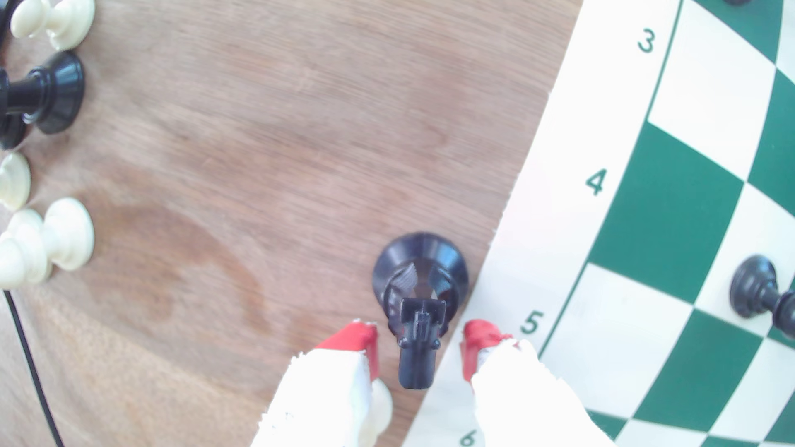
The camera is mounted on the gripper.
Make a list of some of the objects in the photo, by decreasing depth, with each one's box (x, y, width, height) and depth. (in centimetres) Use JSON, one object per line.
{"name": "green white chessboard", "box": [404, 0, 391, 447], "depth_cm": 10.9}
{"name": "black chess piece", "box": [730, 255, 65, 83], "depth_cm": 10.8}
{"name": "black chess piece", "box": [0, 52, 85, 82], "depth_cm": 9.6}
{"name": "white chess pawn", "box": [0, 197, 94, 93], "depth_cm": 9.1}

